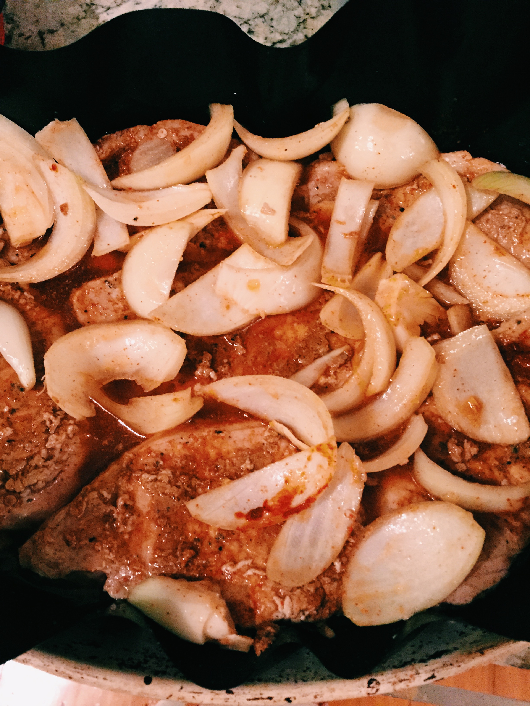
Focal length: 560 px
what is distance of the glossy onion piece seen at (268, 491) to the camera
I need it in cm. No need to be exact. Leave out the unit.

23

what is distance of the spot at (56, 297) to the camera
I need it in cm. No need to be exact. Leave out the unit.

27

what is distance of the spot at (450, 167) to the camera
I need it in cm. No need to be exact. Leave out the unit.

26

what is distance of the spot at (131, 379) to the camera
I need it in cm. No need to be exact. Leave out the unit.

26

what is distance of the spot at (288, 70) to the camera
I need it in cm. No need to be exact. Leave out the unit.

26

